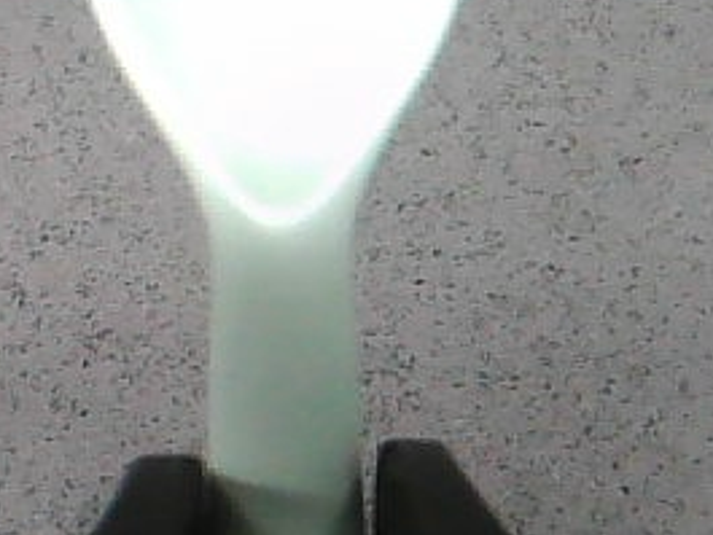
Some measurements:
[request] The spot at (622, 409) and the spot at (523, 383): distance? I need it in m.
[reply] About 0.030 m.
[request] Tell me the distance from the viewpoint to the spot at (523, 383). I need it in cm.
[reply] About 39.8 cm.
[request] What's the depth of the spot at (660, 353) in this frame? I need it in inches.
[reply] About 15.9 in.
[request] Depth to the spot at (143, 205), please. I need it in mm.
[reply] About 410 mm.
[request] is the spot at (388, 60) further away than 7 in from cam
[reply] Nope.
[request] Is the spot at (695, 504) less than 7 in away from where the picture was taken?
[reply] Nope.
